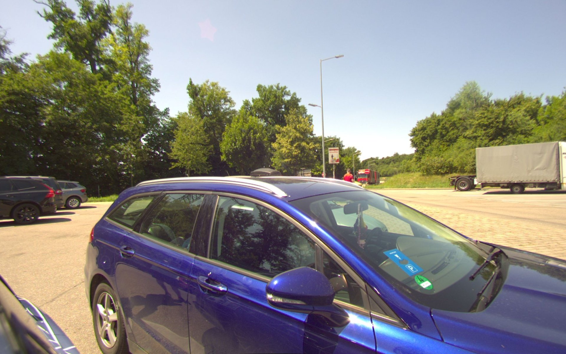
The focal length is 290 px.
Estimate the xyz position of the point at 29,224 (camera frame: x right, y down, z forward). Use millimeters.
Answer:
(-8718, 1638, 10304)

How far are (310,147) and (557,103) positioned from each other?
34.2m

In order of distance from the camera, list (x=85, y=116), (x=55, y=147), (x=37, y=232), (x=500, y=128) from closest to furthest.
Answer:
1. (x=37, y=232)
2. (x=55, y=147)
3. (x=85, y=116)
4. (x=500, y=128)

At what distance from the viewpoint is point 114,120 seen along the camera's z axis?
27.8 m

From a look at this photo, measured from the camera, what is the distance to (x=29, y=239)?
7728 millimetres

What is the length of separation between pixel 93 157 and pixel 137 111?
12.0m

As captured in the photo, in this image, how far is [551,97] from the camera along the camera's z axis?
121 feet

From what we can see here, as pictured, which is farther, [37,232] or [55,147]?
[55,147]

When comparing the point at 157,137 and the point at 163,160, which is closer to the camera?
the point at 163,160

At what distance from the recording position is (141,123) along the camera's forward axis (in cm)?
3120

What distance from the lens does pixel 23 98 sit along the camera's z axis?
25.1 metres

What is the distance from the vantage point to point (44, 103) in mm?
25265

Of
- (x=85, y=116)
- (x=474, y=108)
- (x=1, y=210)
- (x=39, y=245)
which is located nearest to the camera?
(x=39, y=245)

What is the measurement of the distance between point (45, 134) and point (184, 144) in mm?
11936

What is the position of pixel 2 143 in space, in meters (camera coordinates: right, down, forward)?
(-19.48, -2.20, 20.74)

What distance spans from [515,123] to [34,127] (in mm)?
48388

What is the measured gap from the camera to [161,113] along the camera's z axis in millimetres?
43421

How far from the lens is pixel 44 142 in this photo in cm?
2474

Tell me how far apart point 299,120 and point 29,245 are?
820 inches

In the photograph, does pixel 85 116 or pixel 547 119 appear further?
pixel 547 119

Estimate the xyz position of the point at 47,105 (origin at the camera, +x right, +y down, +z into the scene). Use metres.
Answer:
(-19.40, -5.78, 24.69)

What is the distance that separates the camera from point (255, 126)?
36409mm

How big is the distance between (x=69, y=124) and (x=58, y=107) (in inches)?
72.8
